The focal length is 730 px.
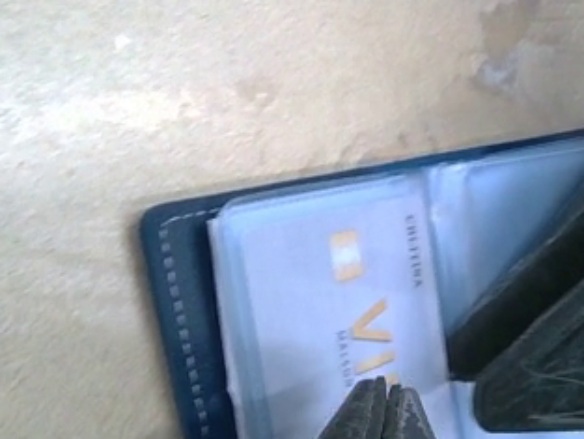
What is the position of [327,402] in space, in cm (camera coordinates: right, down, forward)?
(0.8, 4.1, 16.2)

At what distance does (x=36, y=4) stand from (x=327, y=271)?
75 millimetres

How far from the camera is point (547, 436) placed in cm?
20.5

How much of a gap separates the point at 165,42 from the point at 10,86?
31mm

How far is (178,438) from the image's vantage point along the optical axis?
0.498 feet

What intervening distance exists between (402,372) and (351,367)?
16 mm

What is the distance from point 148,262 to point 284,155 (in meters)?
0.041

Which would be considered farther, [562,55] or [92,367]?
[562,55]

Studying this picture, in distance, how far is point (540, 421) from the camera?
0.155m

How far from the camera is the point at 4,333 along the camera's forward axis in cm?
13.6

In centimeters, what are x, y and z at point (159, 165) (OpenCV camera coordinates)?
(-2.6, -1.0, 15.3)

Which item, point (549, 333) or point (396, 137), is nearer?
point (549, 333)

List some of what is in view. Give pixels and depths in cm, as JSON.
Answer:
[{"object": "silvery grey credit card", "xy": [312, 283], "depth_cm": 16.1}]

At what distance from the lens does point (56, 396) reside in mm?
139

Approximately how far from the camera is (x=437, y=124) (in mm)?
198

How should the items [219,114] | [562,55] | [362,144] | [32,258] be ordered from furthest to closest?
[562,55] > [362,144] > [219,114] > [32,258]

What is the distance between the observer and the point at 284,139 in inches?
6.69

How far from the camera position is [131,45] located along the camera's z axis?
0.497ft
